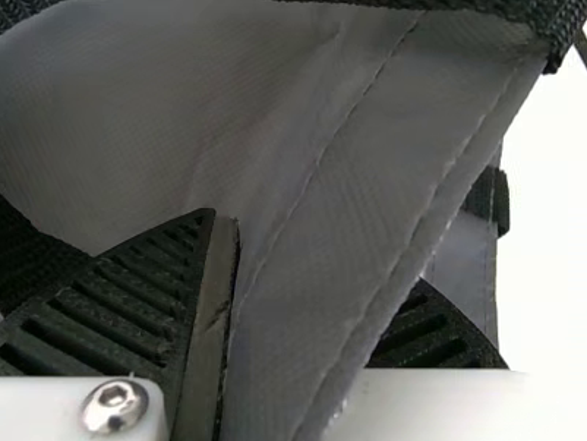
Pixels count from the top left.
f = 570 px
1. What distance is the surface at (x=555, y=239) from the camera at, in inches?
Roughly 16.8in.
2. Under 10in from the camera, the surface at (x=565, y=258)? Return a boolean.
False
3. What's the camera's distance to the surface at (x=513, y=276), in inches?
Roughly 16.2in.
